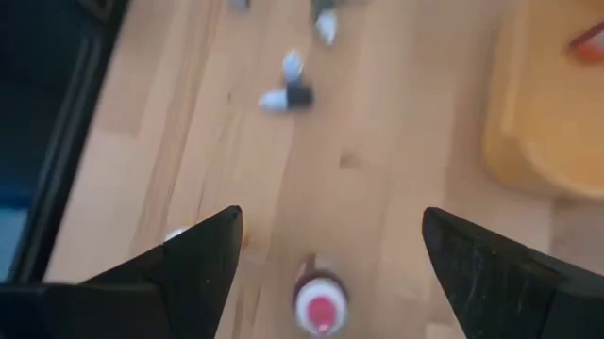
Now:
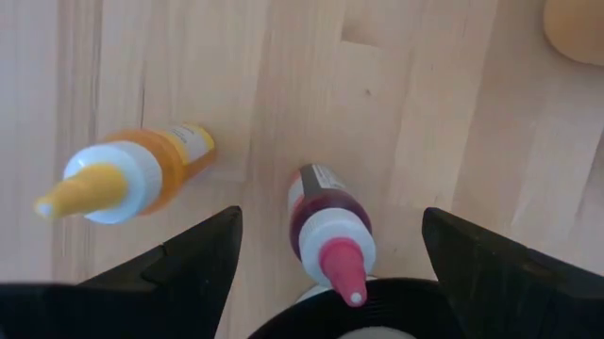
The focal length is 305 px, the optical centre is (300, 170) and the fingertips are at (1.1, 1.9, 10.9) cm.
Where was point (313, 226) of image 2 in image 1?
[307, 289]
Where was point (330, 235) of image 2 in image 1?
[315, 294]
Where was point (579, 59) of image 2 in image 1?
[512, 185]
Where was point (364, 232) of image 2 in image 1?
[342, 298]
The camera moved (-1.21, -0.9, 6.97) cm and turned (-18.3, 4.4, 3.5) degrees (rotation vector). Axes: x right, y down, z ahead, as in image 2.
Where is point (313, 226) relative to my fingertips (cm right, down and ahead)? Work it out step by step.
Match in image 1: (307, 289)
Lens distortion: small
With the camera's turn undone = (307, 289) rotated by (18.3, -4.4, -3.5) degrees = (288, 186)
Disparity in y = 186 − 226 = -40 px
Pixels from centre = 186 − 170 = 16 px
Depth = (focal length × move down − pixels from centre × move ahead) ÷ disparity = (305 × (-0.9) − 16 × 6.97) ÷ (-40) = (-274.5 − 111.52) ÷ (-40) = -386.02 ÷ (-40) = 9.7 cm
Right of the camera = (x − centre x) × depth ÷ focal length = (313 − 300) × 9.7 ÷ 305 = 0.4 cm
Down from the camera = (y − centre y) × depth ÷ focal length = (226 − 170) × 9.7 ÷ 305 = 1.8 cm
From the fingertips = (right, down, depth) − fingertips = (0.4, 1.8, 9.7) − (1.1, 1.9, 10.9) = (-0.7, -0.1, -1.2) cm
Between the fingers? yes
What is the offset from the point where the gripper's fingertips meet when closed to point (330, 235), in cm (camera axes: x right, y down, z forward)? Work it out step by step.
Match in image 1: (315, 294)
Lens distortion: small
With the camera's turn undone = (315, 294) rotated by (18.3, -4.4, -3.5) degrees = (295, 190)
Disparity in y = 190 − 235 = -45 px
Pixels from centre = 190 − 170 = 20 px
Depth = (focal length × move down − pixels from centre × move ahead) ÷ disparity = (305 × (-0.9) − 20 × 6.97) ÷ (-45) = (-274.5 − 139.4) ÷ (-45) = -413.9 ÷ (-45) = 9.2 cm
Right of the camera = (x − centre x) × depth ÷ focal length = (330 − 300) × 9.2 ÷ 305 = 0.9 cm
Down from the camera = (y − centre y) × depth ÷ focal length = (235 − 170) × 9.2 ÷ 305 = 2.0 cm
From the fingertips = (right, down, depth) − fingertips = (0.9, 2.0, 9.2) − (1.1, 1.9, 10.9) = (-0.2, 0.1, -1.7) cm
Between the fingers? yes
